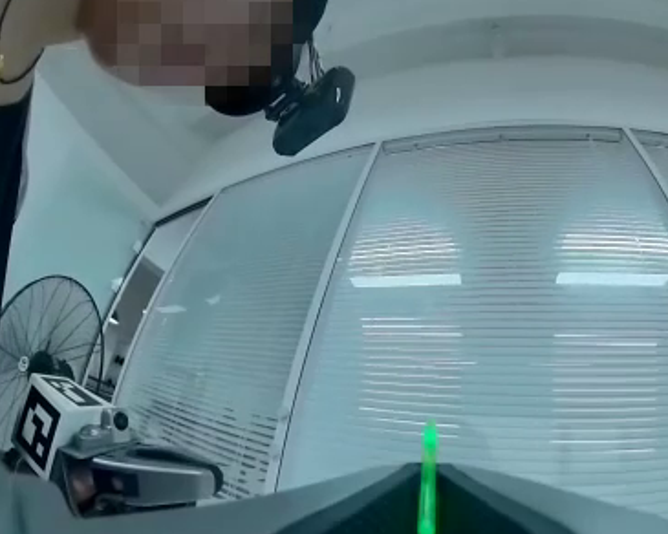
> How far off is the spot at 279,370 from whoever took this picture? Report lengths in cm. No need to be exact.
75 cm
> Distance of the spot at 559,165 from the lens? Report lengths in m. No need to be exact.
0.77 m
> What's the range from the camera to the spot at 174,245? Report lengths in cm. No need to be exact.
188 cm
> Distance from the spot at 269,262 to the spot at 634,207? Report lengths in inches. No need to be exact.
49 in
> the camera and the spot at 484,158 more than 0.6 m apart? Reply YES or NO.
YES
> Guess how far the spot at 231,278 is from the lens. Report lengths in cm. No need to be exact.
113 cm
